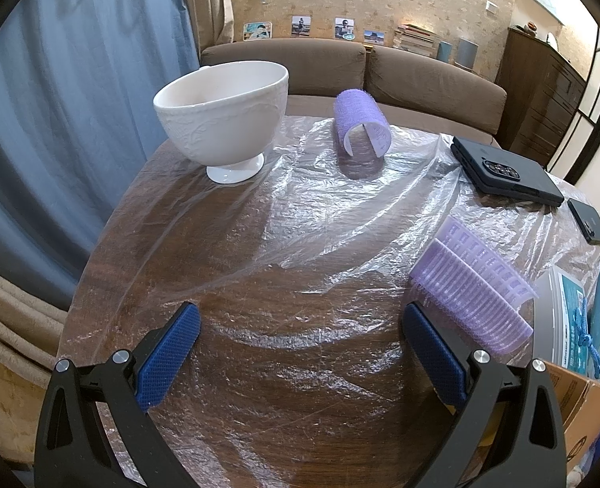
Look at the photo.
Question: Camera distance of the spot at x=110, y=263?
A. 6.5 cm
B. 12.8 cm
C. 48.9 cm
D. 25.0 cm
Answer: B

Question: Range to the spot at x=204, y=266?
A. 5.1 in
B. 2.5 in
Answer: A

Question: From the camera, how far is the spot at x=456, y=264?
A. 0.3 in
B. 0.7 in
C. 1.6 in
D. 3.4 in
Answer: D

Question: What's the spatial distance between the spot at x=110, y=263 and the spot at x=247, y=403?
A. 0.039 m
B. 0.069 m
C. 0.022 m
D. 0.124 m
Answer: D

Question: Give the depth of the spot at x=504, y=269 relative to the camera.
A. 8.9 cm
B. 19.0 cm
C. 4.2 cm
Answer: A

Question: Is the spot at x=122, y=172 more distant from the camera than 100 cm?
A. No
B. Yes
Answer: A

